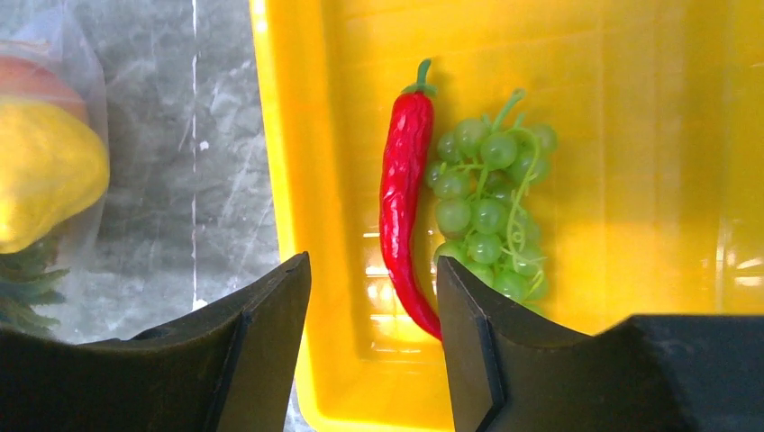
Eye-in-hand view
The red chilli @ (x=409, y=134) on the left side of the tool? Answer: Nope
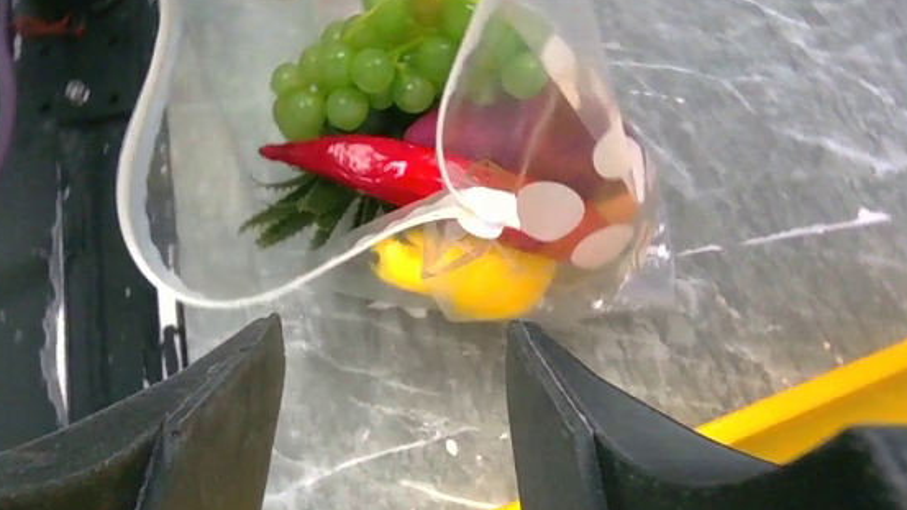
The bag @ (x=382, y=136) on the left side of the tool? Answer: Yep
